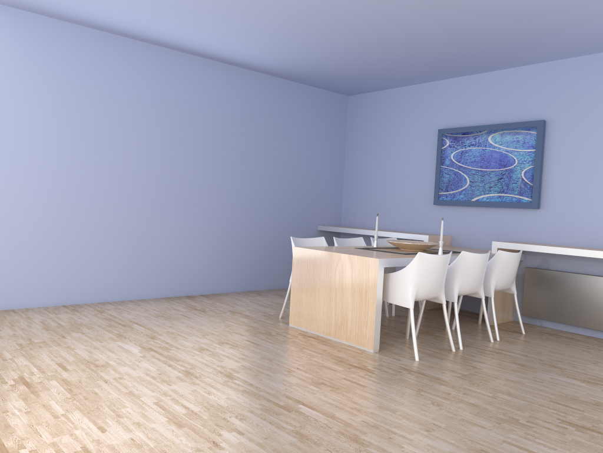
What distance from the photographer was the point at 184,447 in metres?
2.28

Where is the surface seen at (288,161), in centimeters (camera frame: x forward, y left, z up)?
(680, 17, 85)

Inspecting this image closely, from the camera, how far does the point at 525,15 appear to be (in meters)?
4.16

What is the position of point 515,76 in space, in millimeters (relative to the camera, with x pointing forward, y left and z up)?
(5598, -2295, 1600)

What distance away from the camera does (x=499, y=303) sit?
5.32 meters

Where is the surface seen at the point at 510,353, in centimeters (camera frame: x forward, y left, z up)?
(418, -168, -102)

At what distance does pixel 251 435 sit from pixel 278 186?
4.54 metres

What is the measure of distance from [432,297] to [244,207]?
117 inches

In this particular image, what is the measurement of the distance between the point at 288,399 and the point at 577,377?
2.11 meters

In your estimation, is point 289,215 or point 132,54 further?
point 289,215

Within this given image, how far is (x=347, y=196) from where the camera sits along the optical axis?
743 centimetres

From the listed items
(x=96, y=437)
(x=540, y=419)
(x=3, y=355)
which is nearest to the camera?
(x=96, y=437)

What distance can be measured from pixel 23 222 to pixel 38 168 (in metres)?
0.51

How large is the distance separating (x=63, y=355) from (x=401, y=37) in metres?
3.88

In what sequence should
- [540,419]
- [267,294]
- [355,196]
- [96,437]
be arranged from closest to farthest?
[96,437] → [540,419] → [267,294] → [355,196]

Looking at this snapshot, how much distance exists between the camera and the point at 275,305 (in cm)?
567

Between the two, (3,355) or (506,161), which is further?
(506,161)

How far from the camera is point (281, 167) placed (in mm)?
6730

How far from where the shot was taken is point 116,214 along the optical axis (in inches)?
211

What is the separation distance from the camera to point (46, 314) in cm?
466

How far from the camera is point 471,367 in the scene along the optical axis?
3726 mm

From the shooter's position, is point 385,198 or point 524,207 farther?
point 385,198

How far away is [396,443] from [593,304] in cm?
339
